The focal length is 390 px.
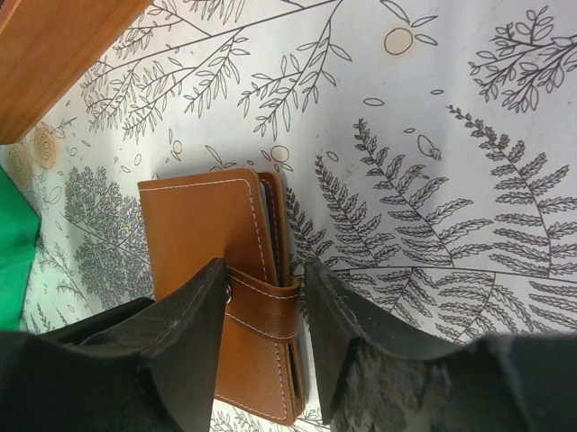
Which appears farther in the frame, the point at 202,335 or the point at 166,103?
the point at 166,103

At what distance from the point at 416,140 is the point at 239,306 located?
0.290 ft

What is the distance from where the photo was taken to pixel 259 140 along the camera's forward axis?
15.5 centimetres

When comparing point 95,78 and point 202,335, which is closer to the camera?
point 202,335

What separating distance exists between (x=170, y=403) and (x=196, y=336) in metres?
0.022

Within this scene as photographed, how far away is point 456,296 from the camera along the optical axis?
12.7cm

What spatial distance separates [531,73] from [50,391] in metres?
0.124

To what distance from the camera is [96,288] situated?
0.784 feet

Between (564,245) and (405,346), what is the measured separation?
0.226 feet

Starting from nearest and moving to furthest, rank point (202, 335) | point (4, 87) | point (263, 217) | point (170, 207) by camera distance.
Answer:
point (202, 335), point (263, 217), point (170, 207), point (4, 87)

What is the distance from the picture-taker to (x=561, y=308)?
0.113 metres

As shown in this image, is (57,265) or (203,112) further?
(57,265)

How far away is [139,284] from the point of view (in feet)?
0.705

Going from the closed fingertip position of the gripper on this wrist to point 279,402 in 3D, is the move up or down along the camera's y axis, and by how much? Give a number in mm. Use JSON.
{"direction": "down", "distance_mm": 54}

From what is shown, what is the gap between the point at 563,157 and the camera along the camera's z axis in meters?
0.106

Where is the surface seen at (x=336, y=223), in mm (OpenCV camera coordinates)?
(17, 3, 144)

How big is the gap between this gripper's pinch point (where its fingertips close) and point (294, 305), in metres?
0.017

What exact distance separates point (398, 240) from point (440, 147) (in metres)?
0.033

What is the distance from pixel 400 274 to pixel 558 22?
8.2cm

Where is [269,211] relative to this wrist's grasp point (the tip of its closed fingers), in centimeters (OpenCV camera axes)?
(0.1, -2.2, 0.1)

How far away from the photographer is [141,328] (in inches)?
3.09

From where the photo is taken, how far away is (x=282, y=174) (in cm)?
15.2

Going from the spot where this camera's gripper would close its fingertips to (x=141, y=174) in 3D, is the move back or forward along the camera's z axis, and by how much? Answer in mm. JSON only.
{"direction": "forward", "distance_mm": 47}

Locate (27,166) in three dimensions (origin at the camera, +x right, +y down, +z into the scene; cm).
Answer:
(-17.9, -3.4, 25.7)

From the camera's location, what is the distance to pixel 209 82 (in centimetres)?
16.2

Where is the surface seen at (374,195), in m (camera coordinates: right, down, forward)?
(0.029, -0.007, 0.135)

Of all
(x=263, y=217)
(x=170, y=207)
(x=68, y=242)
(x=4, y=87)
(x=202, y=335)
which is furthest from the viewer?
(x=68, y=242)
